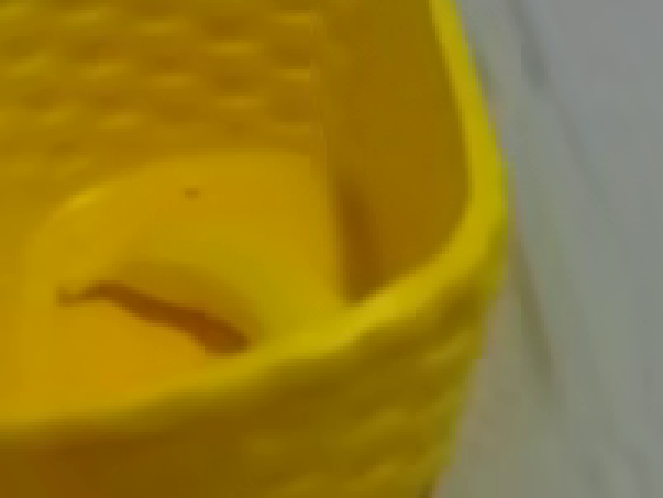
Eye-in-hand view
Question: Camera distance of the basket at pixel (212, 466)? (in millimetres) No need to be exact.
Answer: 295 millimetres

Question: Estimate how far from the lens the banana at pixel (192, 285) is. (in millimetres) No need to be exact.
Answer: 446 millimetres

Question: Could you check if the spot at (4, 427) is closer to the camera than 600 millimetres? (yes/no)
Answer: Yes

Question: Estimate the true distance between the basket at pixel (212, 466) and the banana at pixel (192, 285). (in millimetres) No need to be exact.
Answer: 157 millimetres

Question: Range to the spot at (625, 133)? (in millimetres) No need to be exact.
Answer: 497 millimetres

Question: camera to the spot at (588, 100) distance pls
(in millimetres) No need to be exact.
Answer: 516 millimetres

